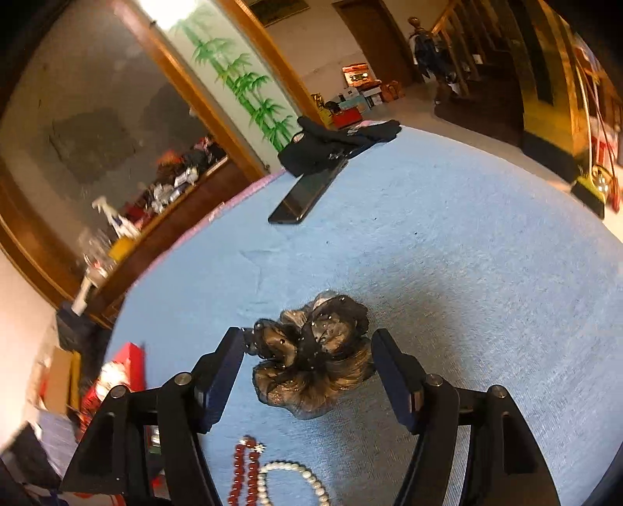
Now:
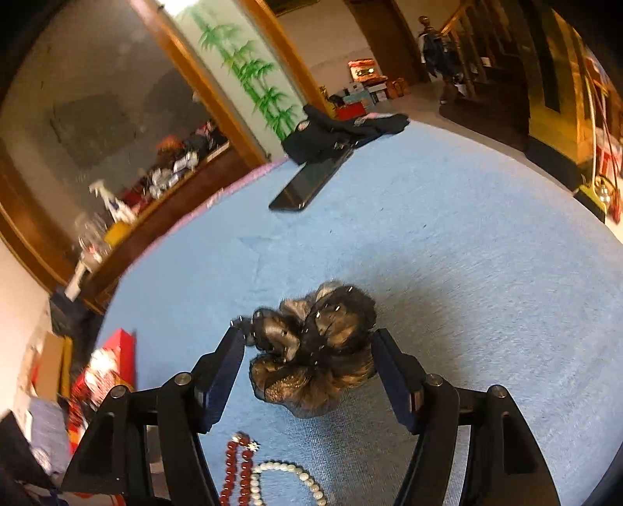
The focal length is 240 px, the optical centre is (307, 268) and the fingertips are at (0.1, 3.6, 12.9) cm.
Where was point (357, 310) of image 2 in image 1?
[349, 318]
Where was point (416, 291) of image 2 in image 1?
[410, 295]
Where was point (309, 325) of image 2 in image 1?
[305, 333]
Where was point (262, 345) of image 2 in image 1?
[264, 353]
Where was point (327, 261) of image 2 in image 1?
[325, 271]
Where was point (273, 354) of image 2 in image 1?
[274, 361]
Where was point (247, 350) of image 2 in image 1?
[250, 357]
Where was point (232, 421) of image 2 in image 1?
[239, 425]
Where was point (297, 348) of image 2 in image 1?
[295, 355]
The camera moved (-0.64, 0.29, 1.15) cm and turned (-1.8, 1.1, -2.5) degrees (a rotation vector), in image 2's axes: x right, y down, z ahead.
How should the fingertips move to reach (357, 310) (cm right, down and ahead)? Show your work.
Match in image 1: (349, 318)
Lens distortion: small
Without the rotation = (349, 318) rotated by (1.8, -1.1, 2.5) degrees = (342, 312)
Disparity in x = 342 - 357 = -15 px
Pixels from centre = 342 - 307 = 35 px
Depth = (focal length * move right - pixels from centre * move ahead) / disparity = (240 * (-0.64) - 35 * 1.15) / (-15) = (-153.6 - 40.25) / (-15) = -193.85 / (-15) = 12.9 cm
Right of the camera = (x - centre x) * depth / focal length = (357 - 307) * 12.9 / 240 = 2.7 cm
Down from the camera = (y - centre y) * depth / focal length = (310 - 268) * 12.9 / 240 = 2.3 cm
Offset = (right, down, depth) - fingertips = (2.7, 2.3, 12.9) - (0.1, 3.6, 12.9) = (2.6, -1.3, 0.0) cm
Between the fingers? maybe
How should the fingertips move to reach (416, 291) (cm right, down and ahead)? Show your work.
Match in image 1: (410, 295)
Lens distortion: too large to triangulate
Estimated depth ~ 16.8 cm
Right of the camera ~ 8.3 cm
Down from the camera ~ 1.7 cm
Offset = (right, down, depth) - fingertips = (8.3, 1.7, 16.8) - (0.1, 3.6, 12.9) = (8.2, -1.9, 3.9) cm
Between the fingers? no
